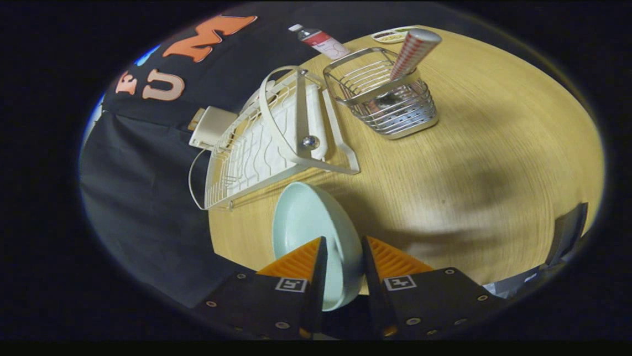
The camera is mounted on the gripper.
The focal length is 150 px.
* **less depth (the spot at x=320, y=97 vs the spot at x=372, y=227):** The spot at x=372, y=227
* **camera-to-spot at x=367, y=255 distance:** 10 centimeters
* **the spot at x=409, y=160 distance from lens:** 16 centimeters
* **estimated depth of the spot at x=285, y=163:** 32 centimeters
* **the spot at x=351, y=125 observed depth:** 22 centimeters
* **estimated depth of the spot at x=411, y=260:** 8 centimeters
